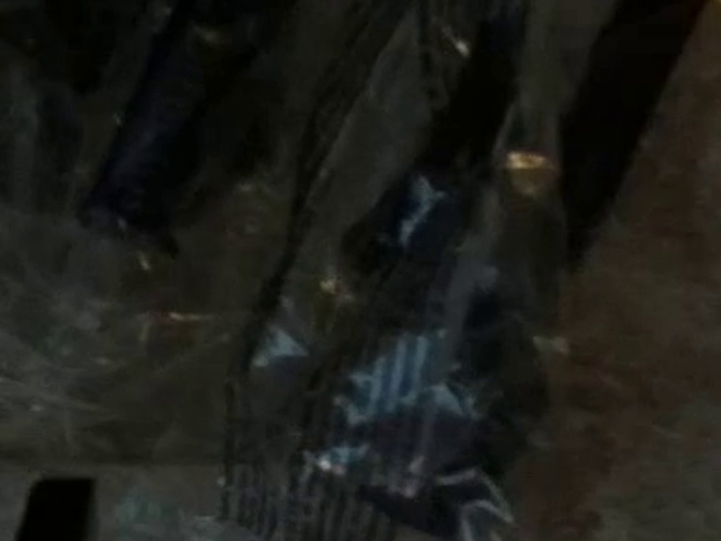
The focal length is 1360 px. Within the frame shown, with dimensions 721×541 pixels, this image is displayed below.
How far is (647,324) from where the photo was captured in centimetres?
28.0

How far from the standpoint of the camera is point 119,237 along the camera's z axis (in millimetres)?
246

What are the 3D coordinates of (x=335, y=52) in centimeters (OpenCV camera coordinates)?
(-0.5, -4.1, 26.4)

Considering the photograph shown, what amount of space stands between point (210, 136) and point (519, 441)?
0.090m

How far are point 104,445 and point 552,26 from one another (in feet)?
0.402

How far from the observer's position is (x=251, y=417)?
0.283m

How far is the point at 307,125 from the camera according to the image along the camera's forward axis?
265 mm

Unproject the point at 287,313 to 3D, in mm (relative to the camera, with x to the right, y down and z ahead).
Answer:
(-15, 9, 276)

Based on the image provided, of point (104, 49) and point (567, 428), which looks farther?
point (567, 428)

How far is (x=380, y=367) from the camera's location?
0.277 metres

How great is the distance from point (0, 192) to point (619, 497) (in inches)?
5.44

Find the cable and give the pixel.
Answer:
(422, 393)

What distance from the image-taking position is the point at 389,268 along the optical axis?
272 mm

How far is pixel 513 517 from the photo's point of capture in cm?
28.4

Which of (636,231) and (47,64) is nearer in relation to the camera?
(47,64)

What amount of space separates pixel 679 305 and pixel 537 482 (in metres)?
0.045

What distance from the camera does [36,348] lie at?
0.807ft
